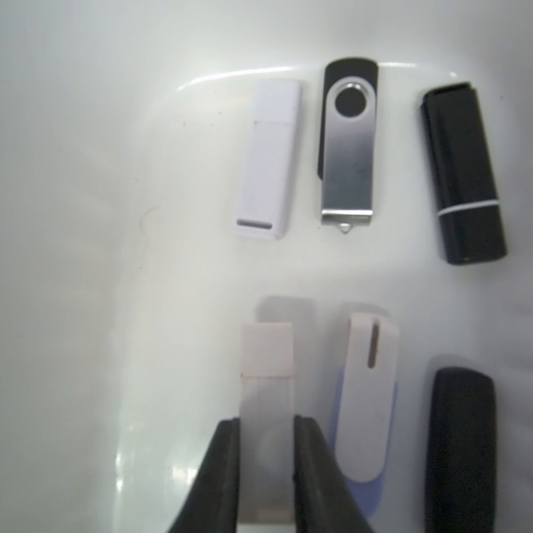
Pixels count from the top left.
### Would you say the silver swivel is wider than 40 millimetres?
No.

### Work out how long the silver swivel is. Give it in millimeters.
57 millimetres.

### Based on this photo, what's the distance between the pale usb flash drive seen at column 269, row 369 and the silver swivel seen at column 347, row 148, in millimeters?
76 millimetres.

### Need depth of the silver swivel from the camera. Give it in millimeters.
107 millimetres.

